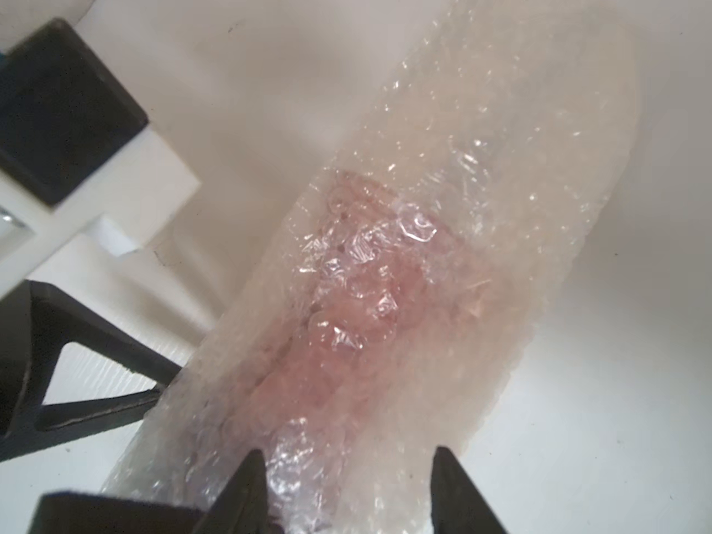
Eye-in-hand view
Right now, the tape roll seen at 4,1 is 32.5 cm from the gripper tips.
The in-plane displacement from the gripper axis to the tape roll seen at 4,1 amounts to 21.4 cm to the left and 12.0 cm up.
